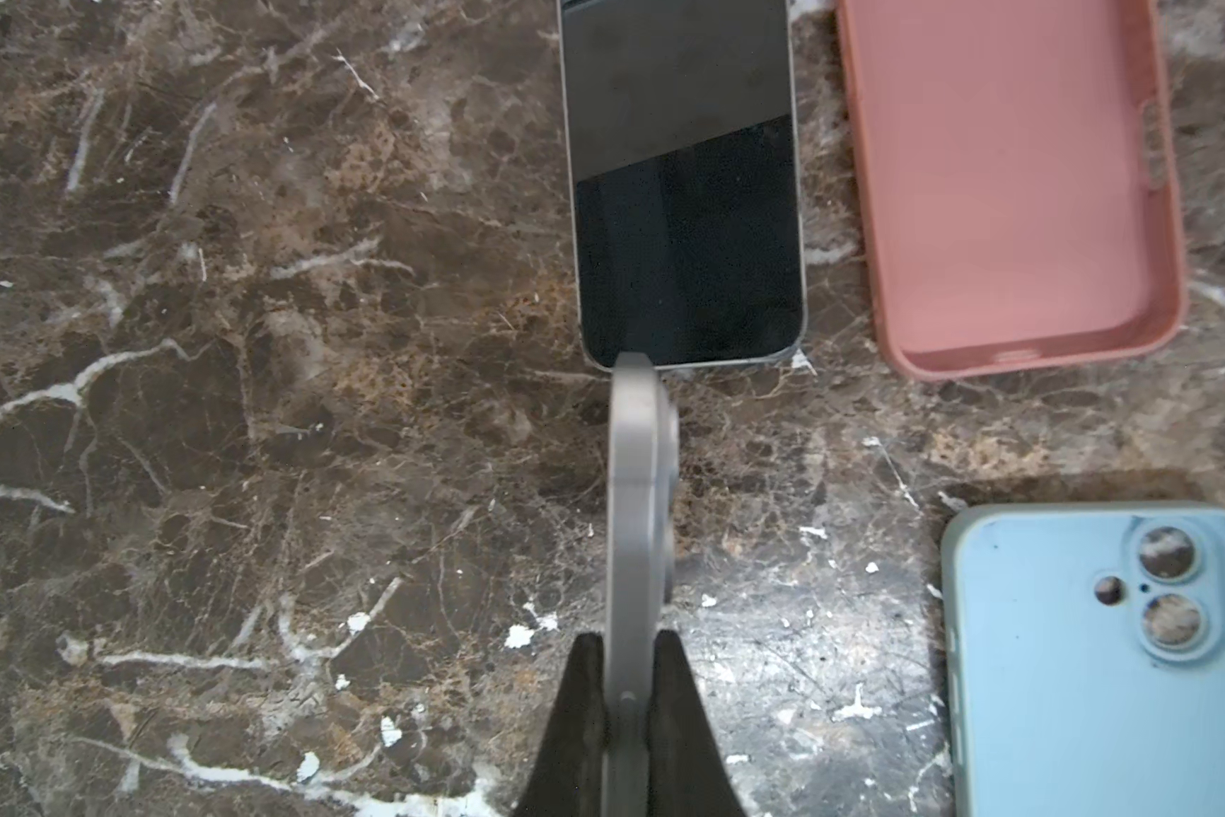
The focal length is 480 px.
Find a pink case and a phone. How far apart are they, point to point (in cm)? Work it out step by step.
Pink case: pixel (1007, 87), depth ≈ 13.7 cm
Phone: pixel (677, 66), depth ≈ 14.9 cm
Offset in the image plane ≈ 9.5 cm
Depth offset = 14.9 − 13.7 = 1.2 cm
Total distance = √(offset in the image plane² + depth offset²) = √(9.5² + 1.2²) = 9.6 cm
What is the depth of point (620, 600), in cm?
7.2
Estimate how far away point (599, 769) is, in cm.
6.6
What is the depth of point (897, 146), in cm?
14.1
